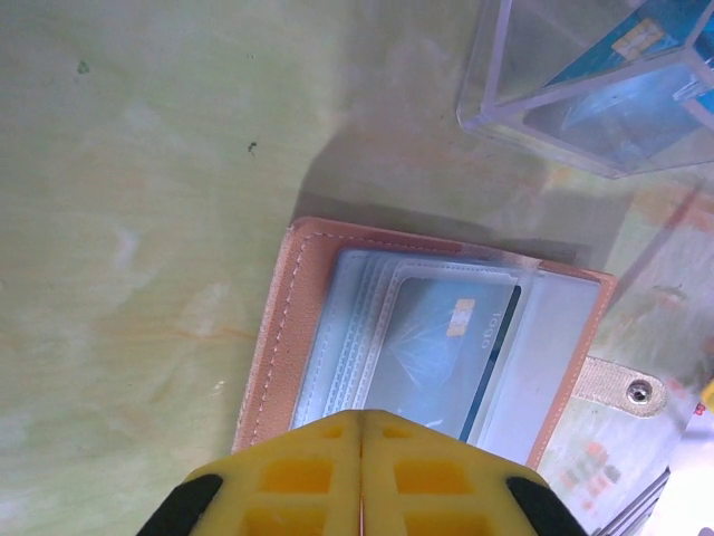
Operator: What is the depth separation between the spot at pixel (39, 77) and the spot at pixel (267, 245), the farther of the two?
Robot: about 3.1 cm
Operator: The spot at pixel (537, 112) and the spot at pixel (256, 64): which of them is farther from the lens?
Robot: the spot at pixel (537, 112)
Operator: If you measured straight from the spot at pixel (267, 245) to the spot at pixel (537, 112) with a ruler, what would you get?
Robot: about 7.9 cm
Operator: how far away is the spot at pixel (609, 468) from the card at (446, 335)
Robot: about 35.4 cm
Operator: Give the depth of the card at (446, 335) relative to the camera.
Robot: about 12.0 cm
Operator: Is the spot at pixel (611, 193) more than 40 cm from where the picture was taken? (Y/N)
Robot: N
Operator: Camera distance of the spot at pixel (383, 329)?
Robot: about 10.5 cm
